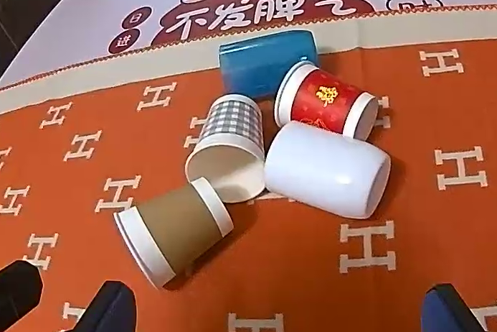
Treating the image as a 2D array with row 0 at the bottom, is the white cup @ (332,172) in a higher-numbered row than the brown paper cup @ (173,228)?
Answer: Yes
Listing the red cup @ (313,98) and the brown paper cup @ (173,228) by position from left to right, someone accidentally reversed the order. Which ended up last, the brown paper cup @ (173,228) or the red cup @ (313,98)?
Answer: The brown paper cup
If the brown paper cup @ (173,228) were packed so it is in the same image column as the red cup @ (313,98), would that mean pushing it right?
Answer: Yes
